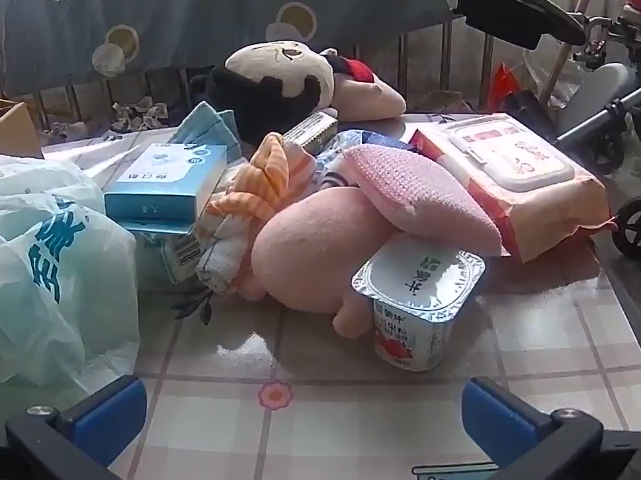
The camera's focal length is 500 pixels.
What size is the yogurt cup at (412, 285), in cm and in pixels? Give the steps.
True span ≈ 7.6 cm
Endpoints: (378, 355), (433, 244)
Span in the image = √((433 - 378)² + (355 - 244)²) = 124 px
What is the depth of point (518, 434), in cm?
9.5
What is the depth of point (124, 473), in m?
0.252
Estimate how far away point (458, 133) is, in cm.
43.1
